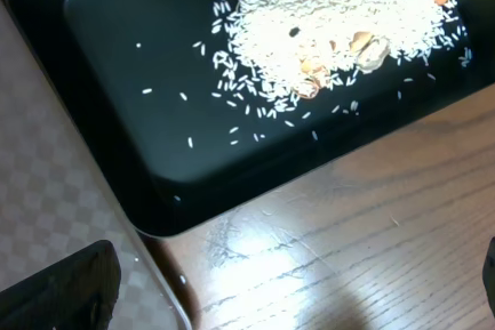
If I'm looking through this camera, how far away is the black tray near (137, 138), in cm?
The black tray near (137, 138) sits 26.5cm from the camera.

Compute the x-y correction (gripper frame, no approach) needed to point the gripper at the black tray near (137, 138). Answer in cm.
The alignment correction needed for the black tray near (137, 138) in gripper coordinates is 11.3cm left and 4.0cm down.

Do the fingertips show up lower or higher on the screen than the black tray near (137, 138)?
The fingertips are lower in the photo.

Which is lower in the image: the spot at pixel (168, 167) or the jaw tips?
The jaw tips are lower in the image.

